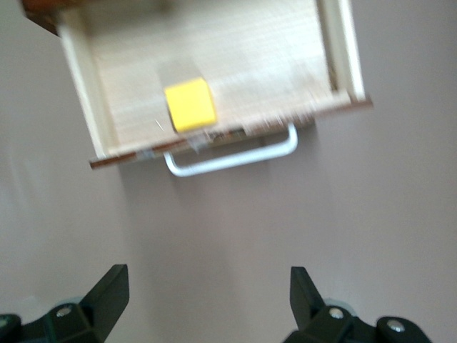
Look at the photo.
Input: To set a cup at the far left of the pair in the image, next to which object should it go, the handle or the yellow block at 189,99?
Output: the yellow block
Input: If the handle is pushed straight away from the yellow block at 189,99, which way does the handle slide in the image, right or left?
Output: right
